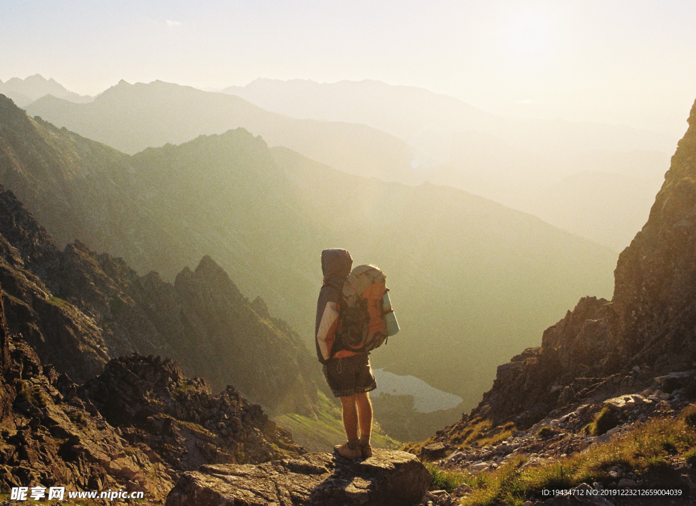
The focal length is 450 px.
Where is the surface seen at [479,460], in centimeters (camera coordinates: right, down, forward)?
(502, 791, 1698)

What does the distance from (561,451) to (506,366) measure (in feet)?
86.2

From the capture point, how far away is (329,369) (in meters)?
9.02

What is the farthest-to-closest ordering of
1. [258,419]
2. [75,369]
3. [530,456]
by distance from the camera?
[75,369]
[258,419]
[530,456]

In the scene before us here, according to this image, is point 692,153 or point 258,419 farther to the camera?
point 258,419

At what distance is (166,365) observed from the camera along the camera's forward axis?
42.7m

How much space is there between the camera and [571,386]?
926 inches

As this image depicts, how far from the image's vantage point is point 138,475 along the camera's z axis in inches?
648

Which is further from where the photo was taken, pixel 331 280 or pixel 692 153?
pixel 692 153

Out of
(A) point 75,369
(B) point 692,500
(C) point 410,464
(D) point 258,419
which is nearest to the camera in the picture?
(B) point 692,500

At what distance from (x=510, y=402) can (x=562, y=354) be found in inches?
191

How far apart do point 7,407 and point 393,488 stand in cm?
1253

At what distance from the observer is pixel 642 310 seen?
22.2m

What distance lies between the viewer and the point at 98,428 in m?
20.7

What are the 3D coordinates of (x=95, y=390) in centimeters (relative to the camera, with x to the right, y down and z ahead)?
(-1809, 984, 3191)

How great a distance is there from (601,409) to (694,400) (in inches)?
158

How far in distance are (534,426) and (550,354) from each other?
11960mm

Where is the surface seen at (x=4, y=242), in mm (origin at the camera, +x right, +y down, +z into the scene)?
(-60328, -1909, 78188)

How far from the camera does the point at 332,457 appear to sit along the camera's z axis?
953 cm

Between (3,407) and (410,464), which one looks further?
(3,407)

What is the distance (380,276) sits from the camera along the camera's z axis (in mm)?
8875

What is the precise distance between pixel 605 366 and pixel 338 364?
1977 cm

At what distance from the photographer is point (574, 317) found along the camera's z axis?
34.2 metres
